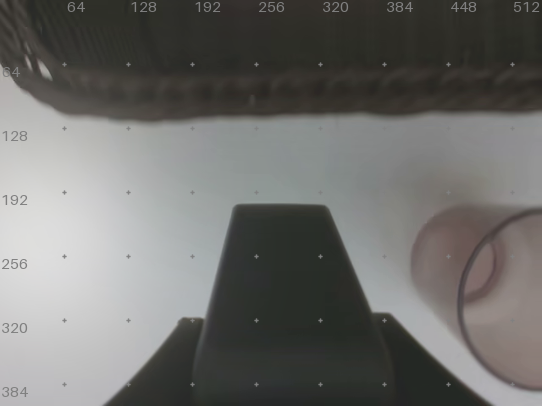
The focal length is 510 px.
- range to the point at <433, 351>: 0.280 meters
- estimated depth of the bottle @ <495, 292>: 0.247 meters
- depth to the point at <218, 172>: 0.270 meters
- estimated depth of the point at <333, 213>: 0.271 meters
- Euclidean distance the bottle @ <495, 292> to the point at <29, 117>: 0.247 meters
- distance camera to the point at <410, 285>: 0.275 meters
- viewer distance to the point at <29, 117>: 0.268 meters
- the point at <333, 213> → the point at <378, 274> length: 0.041 meters
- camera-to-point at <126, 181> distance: 0.271 meters
